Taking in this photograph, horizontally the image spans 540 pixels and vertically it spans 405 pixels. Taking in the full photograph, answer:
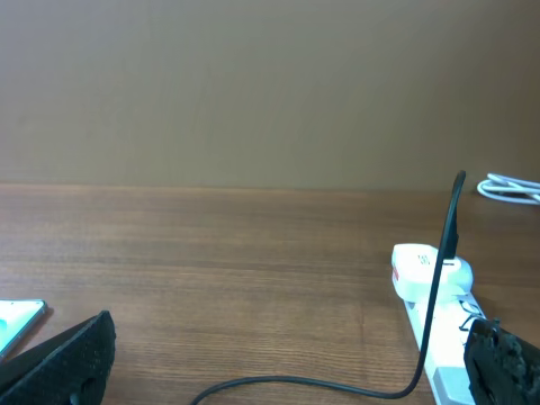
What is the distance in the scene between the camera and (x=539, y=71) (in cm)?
52.7

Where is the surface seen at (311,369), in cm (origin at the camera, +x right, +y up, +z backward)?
(3.5, -13.9, -30.2)

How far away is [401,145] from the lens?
1.955ft

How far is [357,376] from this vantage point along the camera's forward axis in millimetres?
294

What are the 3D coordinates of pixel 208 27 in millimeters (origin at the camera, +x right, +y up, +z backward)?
(-90, 258, -541)

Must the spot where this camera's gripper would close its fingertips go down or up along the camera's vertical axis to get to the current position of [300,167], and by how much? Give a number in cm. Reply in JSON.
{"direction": "up", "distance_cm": 9.5}

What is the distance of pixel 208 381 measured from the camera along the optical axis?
0.29 meters

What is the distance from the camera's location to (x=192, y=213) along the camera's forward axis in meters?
0.56

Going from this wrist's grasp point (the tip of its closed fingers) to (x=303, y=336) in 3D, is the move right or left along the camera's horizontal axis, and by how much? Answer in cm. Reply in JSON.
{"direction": "right", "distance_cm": 2.6}

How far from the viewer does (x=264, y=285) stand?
1.322 feet

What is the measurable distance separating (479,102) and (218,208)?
1.457 ft

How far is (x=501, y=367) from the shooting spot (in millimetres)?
77

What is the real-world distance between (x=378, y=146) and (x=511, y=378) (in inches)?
21.96

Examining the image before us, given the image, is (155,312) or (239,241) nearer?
(155,312)

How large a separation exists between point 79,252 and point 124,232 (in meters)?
0.06

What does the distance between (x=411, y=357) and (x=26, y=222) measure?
1.774 feet

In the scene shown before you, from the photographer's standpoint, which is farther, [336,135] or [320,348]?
[336,135]

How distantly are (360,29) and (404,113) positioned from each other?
0.477ft

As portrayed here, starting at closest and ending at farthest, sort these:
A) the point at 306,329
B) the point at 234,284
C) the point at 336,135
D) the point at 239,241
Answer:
the point at 306,329, the point at 234,284, the point at 239,241, the point at 336,135

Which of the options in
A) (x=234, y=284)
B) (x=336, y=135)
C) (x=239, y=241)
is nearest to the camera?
(x=234, y=284)

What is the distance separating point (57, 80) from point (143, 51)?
0.498 feet

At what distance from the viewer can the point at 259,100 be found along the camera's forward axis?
0.58 m

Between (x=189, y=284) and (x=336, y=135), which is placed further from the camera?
(x=336, y=135)

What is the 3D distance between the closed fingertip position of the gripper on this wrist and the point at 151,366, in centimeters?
26.1

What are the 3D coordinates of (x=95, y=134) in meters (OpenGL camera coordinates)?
(-0.294, 0.115, -0.630)

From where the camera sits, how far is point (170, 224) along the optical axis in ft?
1.75

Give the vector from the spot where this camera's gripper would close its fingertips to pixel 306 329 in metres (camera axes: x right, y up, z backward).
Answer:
(0.030, -0.085, -0.249)
